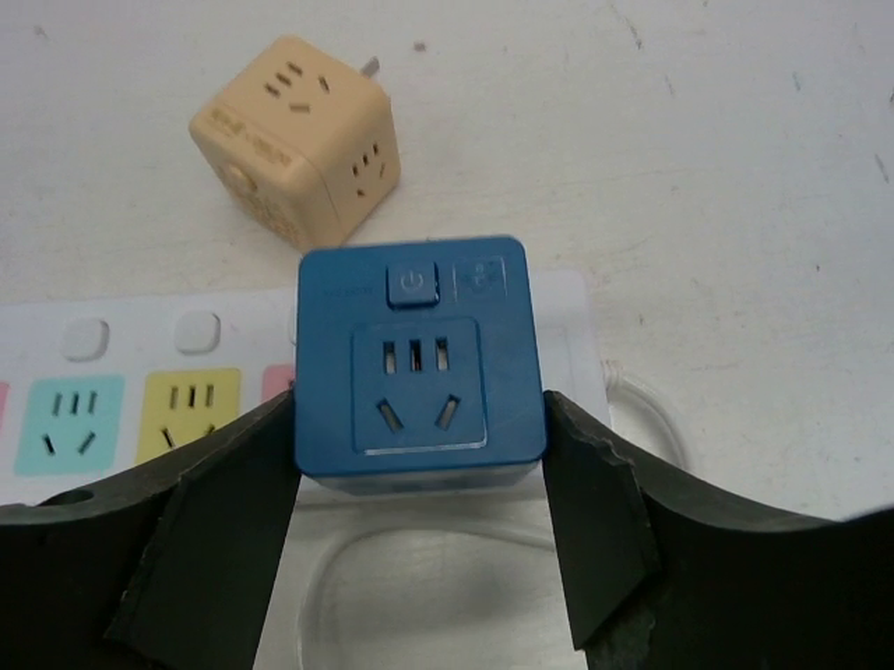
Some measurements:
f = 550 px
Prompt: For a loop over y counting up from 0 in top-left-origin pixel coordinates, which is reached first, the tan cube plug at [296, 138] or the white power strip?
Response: the tan cube plug

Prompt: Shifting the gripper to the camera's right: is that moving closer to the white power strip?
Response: no

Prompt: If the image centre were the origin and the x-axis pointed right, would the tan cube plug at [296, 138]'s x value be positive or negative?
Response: negative

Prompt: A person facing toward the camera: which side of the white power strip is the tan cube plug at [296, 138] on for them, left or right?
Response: left

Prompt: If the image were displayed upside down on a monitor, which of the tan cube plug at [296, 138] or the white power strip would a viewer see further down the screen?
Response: the tan cube plug

